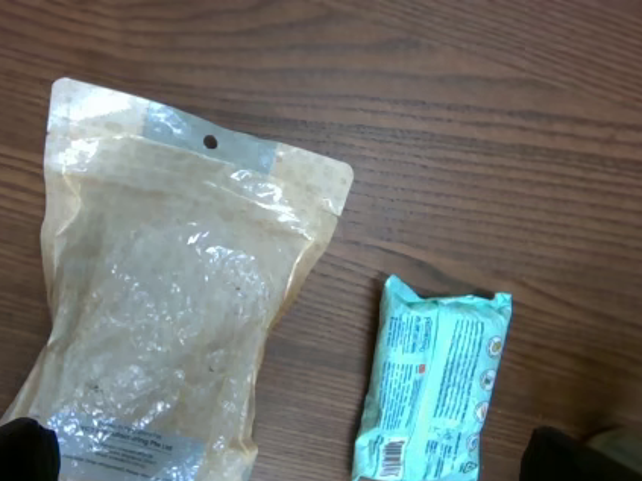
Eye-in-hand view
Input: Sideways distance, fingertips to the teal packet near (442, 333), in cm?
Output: right 8.9 centimetres
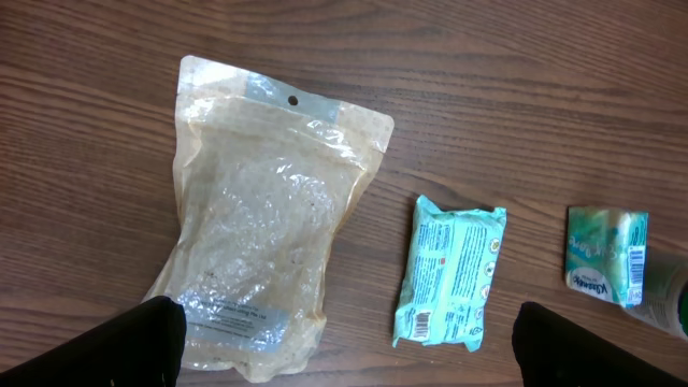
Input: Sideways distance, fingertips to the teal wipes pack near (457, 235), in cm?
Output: right 8.9 centimetres
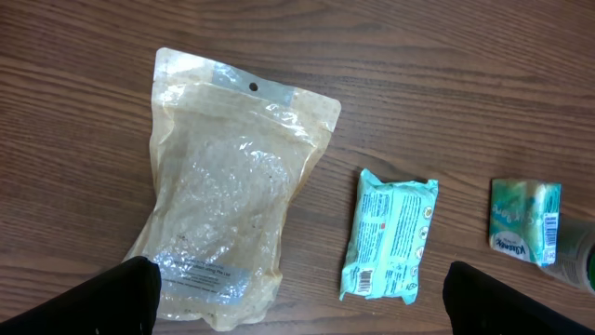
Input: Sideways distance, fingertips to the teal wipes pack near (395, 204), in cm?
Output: right 8.9 centimetres
